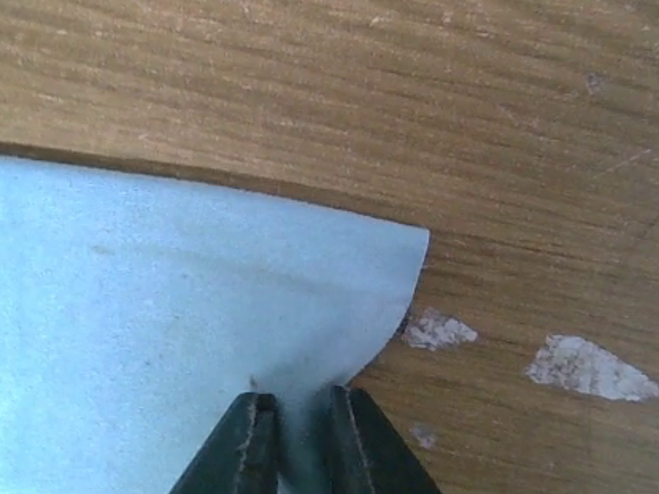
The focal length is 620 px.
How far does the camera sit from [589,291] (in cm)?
9.1

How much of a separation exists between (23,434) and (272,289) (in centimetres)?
5.0

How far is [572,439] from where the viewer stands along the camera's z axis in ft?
0.314

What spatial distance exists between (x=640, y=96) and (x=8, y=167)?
92mm

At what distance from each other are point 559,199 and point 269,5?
0.161ft

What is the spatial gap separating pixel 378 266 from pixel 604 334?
34 mm

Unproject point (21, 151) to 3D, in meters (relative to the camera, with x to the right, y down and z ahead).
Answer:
(-0.048, -0.015, 0.093)

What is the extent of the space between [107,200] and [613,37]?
0.075 meters

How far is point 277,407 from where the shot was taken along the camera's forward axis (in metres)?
0.095

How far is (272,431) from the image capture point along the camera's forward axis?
0.088 meters

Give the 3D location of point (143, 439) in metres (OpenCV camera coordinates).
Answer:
(-0.030, 0.031, 0.101)

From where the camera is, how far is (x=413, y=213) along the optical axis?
90mm

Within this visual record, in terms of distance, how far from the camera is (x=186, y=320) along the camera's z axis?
0.313 feet

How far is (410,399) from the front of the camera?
0.096 metres

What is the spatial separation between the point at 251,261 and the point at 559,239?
0.044m

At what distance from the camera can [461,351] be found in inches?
3.71

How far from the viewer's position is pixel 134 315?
9.6cm

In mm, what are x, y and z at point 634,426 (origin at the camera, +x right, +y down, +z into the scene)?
(45, 26, 94)
